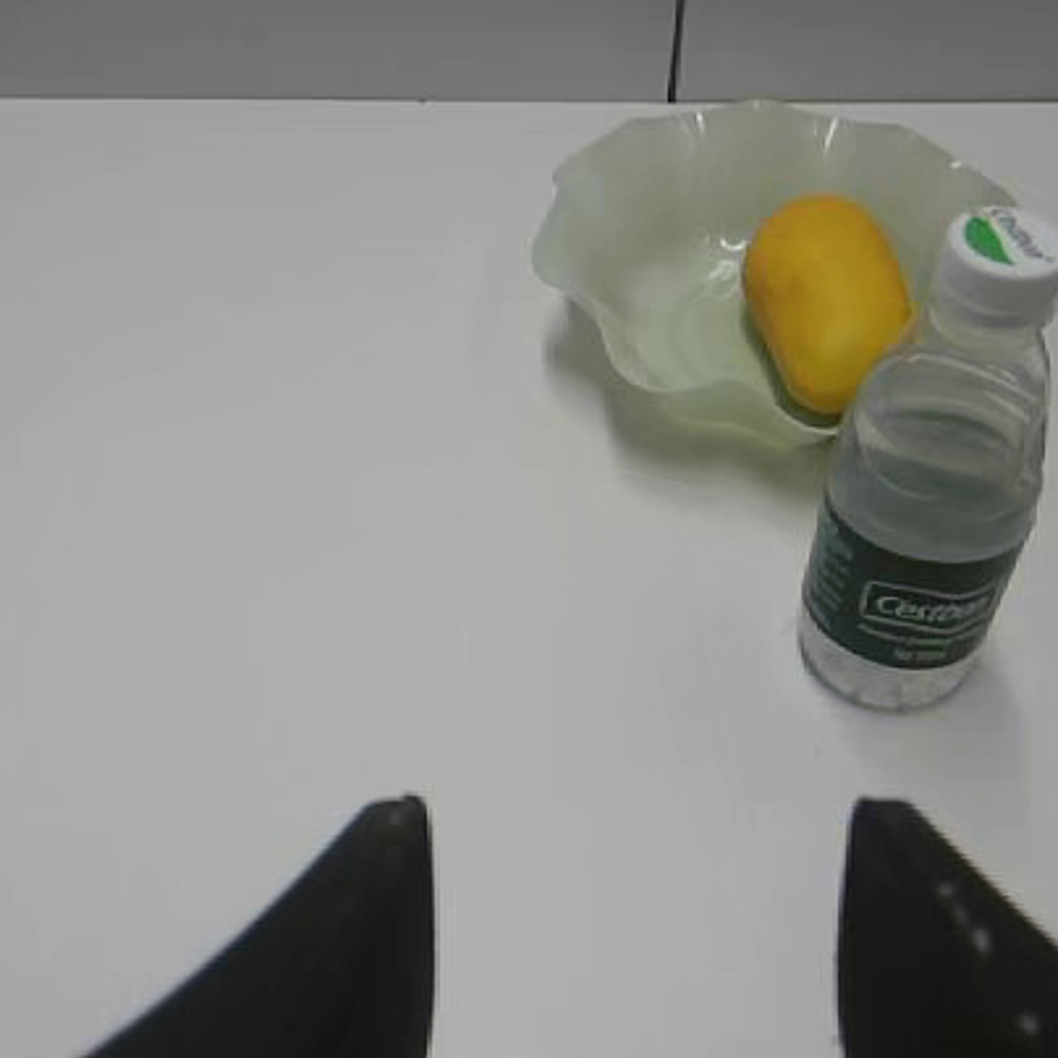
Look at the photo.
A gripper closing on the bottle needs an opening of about 57 mm.
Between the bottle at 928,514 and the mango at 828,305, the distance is 165 mm.
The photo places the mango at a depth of 504 mm.
